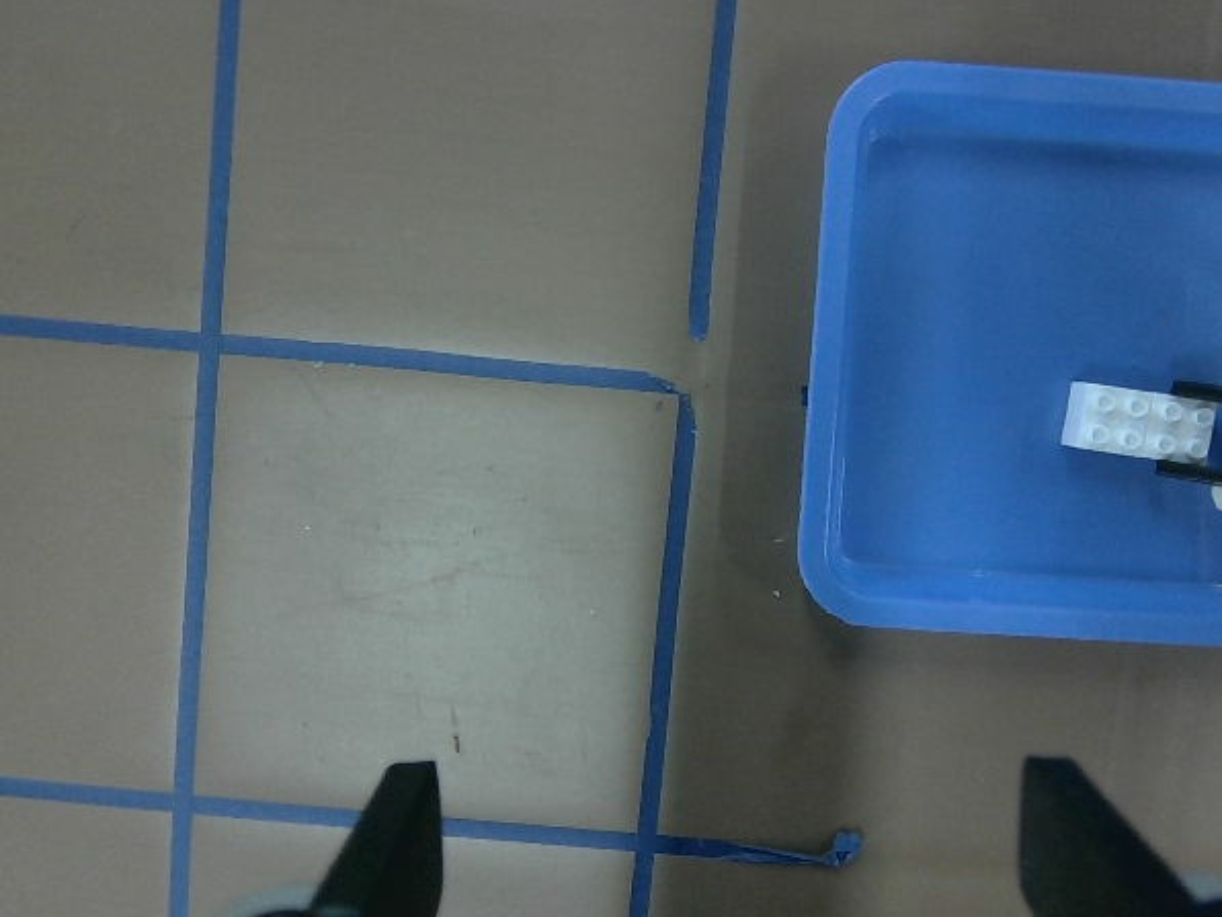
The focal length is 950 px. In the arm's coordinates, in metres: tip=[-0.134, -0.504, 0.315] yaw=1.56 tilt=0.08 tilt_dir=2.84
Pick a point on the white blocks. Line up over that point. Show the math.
White blocks: at (1138, 419)
Going straight down, the gripper lands at: (676, 519)
Offset right in the image ≈ 0.226 m
Offset up in the image ≈ 0.046 m
Image right, in the arm's axes = (cos(yaw), sin(yaw)) = (cos(1.56), sin(1.56)) = (0.011, 1.000)
Image up, in the arm's axes = (-sin(yaw), cos(yaw)) = (-1.000, 0.011)
Move = offset right · image right + offset up · image up = 0.226 · (0.011, 1.000) + 0.046 · (-1.000, 0.011) = (-0.044, 0.227) m
Goal = tip + move = (-0.134, -0.504) + (-0.044, 0.227) = (-0.178, -0.277) m
Length of the move = √((-0.044)² + 0.227²) = 0.231 m
Lined up to begin with (within 0.02 m)? 0.231 ≥ 0.02, so no
